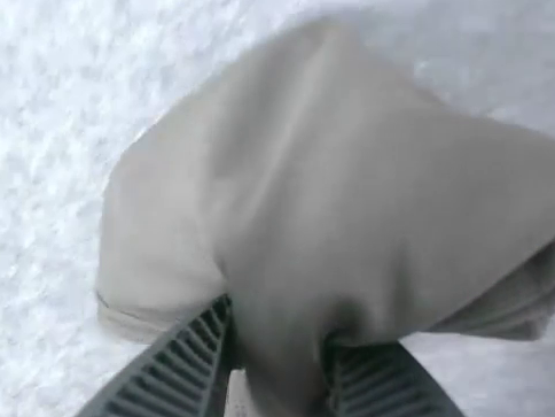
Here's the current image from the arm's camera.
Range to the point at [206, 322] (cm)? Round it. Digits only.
12
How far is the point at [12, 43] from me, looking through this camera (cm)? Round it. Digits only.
26
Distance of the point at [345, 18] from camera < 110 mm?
Nope.
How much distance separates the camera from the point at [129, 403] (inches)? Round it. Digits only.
4
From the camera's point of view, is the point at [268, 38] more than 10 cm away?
Yep.
